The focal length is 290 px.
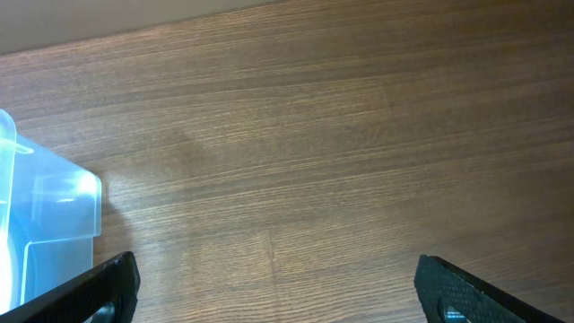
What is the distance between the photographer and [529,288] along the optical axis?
0.969 feet

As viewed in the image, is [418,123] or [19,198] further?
[418,123]

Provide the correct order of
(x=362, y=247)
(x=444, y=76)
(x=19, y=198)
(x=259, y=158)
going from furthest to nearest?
(x=444, y=76) > (x=259, y=158) > (x=362, y=247) > (x=19, y=198)

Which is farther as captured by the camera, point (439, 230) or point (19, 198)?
point (439, 230)

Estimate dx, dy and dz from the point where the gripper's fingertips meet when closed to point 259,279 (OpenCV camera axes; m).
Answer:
(-0.025, 0.087, 0.203)

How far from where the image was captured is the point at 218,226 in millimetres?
312

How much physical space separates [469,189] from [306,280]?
0.681 ft

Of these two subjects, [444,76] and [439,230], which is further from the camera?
[444,76]

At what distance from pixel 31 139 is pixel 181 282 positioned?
247 mm

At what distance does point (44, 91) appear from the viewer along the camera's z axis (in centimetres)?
35.6

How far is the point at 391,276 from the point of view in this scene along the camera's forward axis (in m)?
0.299

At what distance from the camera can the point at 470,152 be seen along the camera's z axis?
336 millimetres

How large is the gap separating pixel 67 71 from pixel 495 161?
532 mm

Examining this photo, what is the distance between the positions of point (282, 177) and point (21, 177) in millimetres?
224

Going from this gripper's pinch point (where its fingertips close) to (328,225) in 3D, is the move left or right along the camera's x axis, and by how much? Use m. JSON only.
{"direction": "right", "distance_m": 0.048}

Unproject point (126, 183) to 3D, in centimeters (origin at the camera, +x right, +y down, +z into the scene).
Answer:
(-17.8, 2.6, 32.5)

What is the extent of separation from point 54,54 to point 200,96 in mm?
203

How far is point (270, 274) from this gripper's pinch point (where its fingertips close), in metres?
0.221

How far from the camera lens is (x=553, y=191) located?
0.324 metres

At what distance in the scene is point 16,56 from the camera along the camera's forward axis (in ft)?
1.212

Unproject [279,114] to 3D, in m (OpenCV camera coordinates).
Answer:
(-0.006, -0.055, 0.349)

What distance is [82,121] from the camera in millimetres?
346

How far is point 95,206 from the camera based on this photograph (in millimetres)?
310

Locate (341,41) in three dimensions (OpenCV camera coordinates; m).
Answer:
(0.074, -0.155, 0.379)

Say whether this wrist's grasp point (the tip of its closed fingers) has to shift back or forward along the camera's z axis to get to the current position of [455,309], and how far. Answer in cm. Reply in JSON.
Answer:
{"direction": "back", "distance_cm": 1.8}

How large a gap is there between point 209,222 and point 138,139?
131 millimetres

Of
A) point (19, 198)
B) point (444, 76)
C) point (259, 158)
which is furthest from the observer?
point (444, 76)
